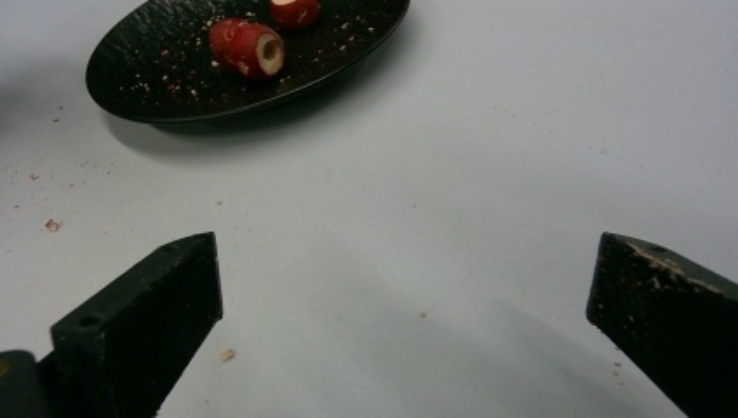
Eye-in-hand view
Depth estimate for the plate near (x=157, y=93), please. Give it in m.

I'd estimate 0.218 meters.

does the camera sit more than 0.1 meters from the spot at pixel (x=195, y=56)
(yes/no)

Yes.

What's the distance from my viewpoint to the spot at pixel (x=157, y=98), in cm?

Its depth is about 21.2 centimeters.

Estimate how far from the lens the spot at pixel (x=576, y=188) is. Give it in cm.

The depth is 15.0 centimeters.

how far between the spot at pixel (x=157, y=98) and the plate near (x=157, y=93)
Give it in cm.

~0.8 centimeters

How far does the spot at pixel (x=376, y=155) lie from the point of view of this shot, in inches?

7.1 inches.

